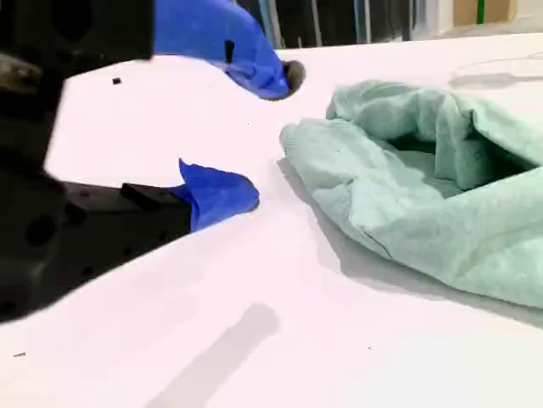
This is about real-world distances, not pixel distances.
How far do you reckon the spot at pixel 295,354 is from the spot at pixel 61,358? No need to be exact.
9 cm or so.
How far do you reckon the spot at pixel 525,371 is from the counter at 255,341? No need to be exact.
8 cm or so.
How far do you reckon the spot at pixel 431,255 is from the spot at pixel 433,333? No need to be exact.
3 cm or so.
